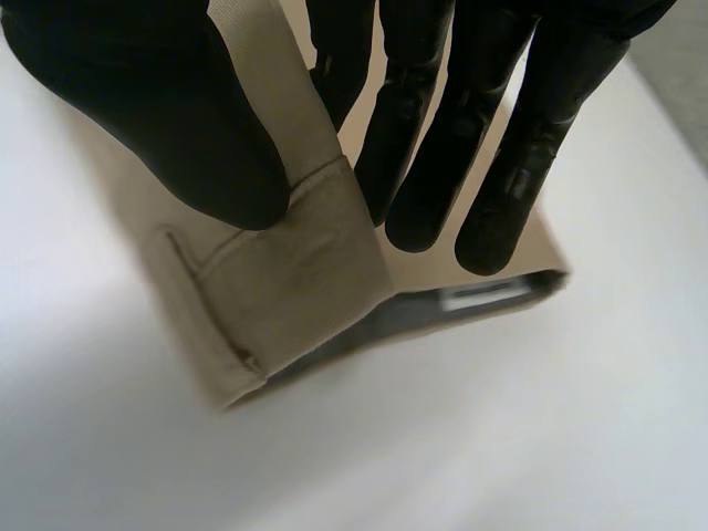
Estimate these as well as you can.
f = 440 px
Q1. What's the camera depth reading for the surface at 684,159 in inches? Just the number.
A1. 22.0

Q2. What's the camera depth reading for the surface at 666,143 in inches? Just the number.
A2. 22.1

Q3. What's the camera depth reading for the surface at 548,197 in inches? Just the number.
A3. 16.8

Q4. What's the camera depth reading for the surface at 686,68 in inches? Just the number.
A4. 21.8

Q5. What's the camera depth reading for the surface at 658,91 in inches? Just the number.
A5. 23.1

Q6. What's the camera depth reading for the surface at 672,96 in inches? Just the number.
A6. 22.7

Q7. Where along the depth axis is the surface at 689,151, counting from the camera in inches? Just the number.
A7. 22.7

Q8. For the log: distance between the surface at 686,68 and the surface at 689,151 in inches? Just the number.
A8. 4.2

